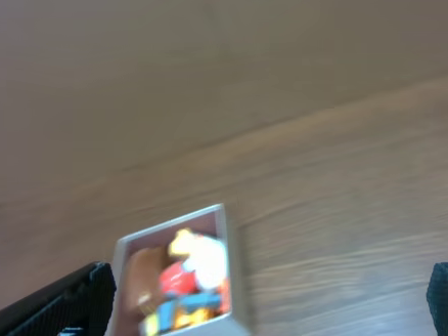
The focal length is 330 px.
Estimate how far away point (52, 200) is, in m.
0.907
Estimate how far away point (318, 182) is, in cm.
64.5
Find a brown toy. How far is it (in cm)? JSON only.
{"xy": [147, 262], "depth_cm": 54.5}
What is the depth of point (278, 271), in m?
0.547
